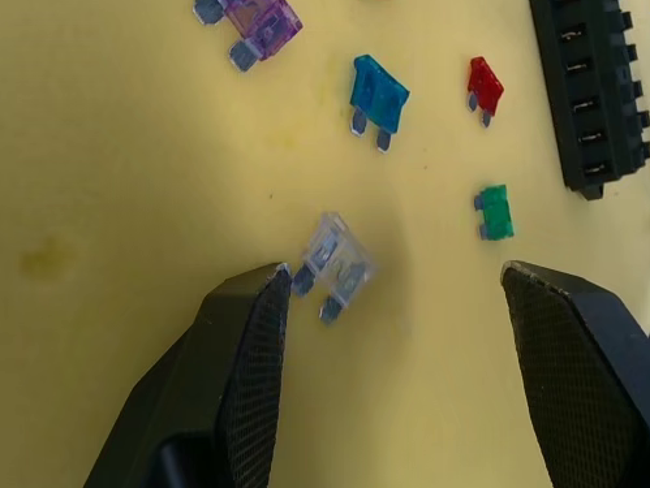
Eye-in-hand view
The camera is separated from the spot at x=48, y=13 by 0.077 m.
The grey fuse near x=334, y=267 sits 0.112 m from the camera.
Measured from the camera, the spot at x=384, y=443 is 0.117 m away.
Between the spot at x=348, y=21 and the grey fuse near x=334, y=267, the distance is 0.062 m.
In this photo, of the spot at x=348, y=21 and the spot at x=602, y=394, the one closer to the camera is the spot at x=602, y=394.
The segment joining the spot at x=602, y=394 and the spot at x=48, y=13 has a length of 0.092 m.
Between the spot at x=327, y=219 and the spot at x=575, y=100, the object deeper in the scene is the spot at x=575, y=100.
